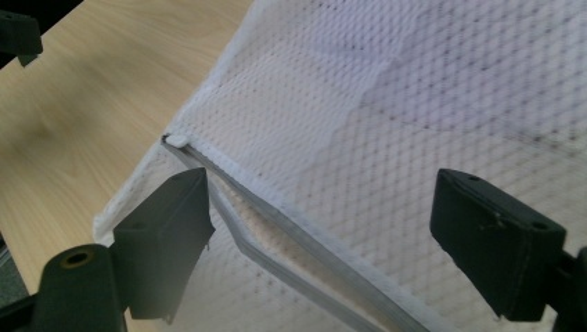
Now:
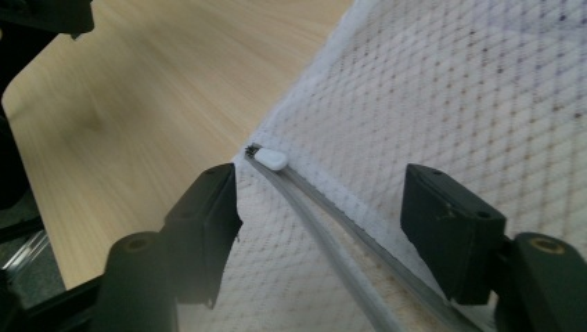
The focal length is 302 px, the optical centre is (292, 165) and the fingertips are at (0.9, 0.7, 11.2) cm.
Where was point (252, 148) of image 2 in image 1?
[165, 135]
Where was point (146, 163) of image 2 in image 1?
[86, 158]
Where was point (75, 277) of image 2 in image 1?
[27, 259]
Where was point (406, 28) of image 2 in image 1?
[266, 52]
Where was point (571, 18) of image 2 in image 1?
[355, 46]
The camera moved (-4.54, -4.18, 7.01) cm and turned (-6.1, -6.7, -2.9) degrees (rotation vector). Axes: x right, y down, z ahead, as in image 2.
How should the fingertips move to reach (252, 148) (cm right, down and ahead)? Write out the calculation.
Match in image 1: (165, 135)
Lens distortion: small
Corrected for the turn = (165, 135) rotated by (6.1, 6.7, 2.9) degrees = (205, 99)
Shift in y = 99 - 148 = -49 px
Pixels from centre = 99 - 165 = -66 px
Depth = (focal length × move down - pixels from centre × move ahead) / shift = (302 × (-4.18) - (-66) × 7.01) / (-49) = (-1262.36 - (-462.66)) / (-49) = -799.7 / (-49) = 16.3 cm
Right of the camera = (x - centre x) × depth / focal length = (252 - 292) × 16.3 / 302 = -2.2 cm
Down from the camera = (y - centre y) × depth / focal length = (148 - 165) × 16.3 / 302 = -0.9 cm
From the fingertips = (right, down, depth) - fingertips = (-2.2, -0.9, 16.3) - (0.9, 0.7, 11.2) = (-3.1, -1.6, 5.1) cm
Between the fingers? no
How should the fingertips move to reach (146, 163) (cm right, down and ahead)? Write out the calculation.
Match in image 1: (86, 158)
Lens distortion: small
Corrected for the turn = (86, 158) rotated by (6.1, 6.7, 2.9) degrees = (134, 118)
Shift in y = 118 - 163 = -45 px
Pixels from centre = 118 - 165 = -47 px
Depth = (focal length × move down - pixels from centre × move ahead) / shift = (302 × (-4.18) - (-47) × 7.01) / (-45) = (-1262.36 - (-329.47)) / (-45) = -932.89 / (-45) = 20.7 cm
Right of the camera = (x - centre x) × depth / focal length = (146 - 292) × 20.7 / 302 = -10.0 cm
Down from the camera = (y - centre y) × depth / focal length = (163 - 165) × 20.7 / 302 = -0.1 cm
From the fingertips = (right, down, depth) - fingertips = (-10.0, -0.1, 20.7) - (0.9, 0.7, 11.2) = (-10.9, -0.8, 9.5) cm
Between the fingers? no
